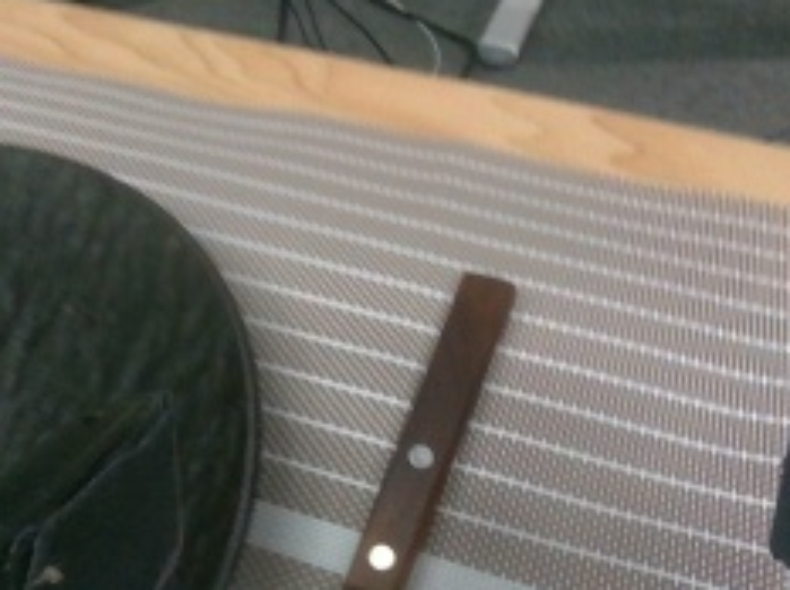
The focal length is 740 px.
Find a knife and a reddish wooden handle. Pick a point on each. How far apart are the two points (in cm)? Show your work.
Knife: pixel (415, 476), depth ≈ 17.9 cm
Reddish wooden handle: pixel (401, 520), depth ≈ 17.4 cm
Gap in the image plane ≈ 1.0 cm
Depth gap = 17.9 − 17.4 = 0.5 cm
Straight-line distance = √(gap in the image plane² + depth gap²) = √(1.0² + 0.5²) = 1.1 cm
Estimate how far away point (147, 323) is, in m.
0.190
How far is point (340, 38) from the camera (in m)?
1.293
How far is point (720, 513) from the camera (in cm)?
18.2
